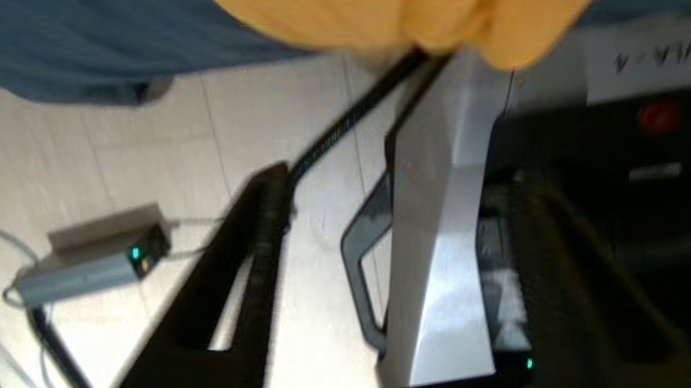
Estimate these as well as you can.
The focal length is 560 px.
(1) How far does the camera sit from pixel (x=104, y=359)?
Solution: Depth: 99.3 cm.
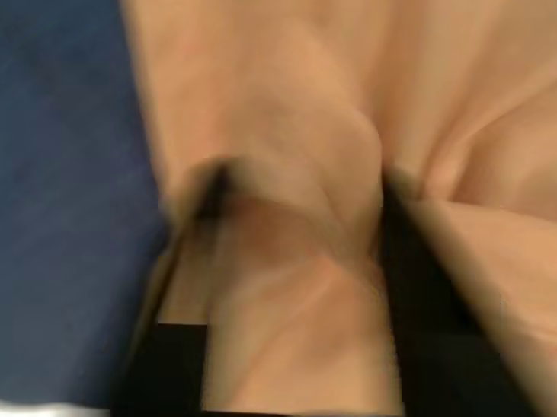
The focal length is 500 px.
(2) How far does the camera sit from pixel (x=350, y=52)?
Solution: Depth: 13.6 cm.
